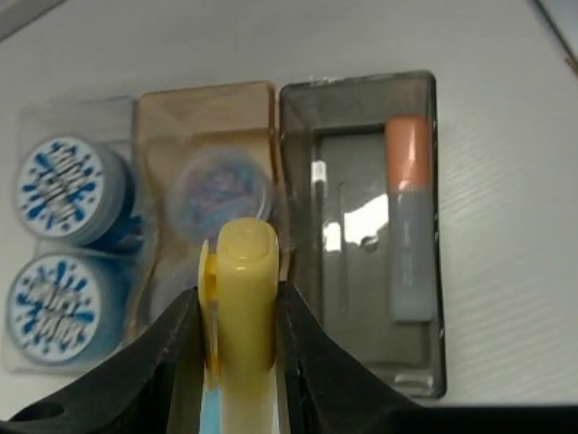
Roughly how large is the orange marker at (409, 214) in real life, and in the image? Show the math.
True size ≈ 11.1 cm
Edges: (408, 116), (412, 320)
Size in pixels = sqrt((412 - 408)^2 + (320 - 116)^2) = 204 px
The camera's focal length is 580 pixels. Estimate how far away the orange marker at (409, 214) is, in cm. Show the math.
Distance from the camera = focal length * true size / size in pixels = 580 * 11.1 / 204 = 31.6 cm
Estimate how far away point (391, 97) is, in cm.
30.7
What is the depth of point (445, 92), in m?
0.349
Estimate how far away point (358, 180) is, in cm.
32.6
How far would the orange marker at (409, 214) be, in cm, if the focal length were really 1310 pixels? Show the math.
Distance from the camera = focal length * true size / size in pixels = 1310 * 11.1 / 204 = 71.3 cm
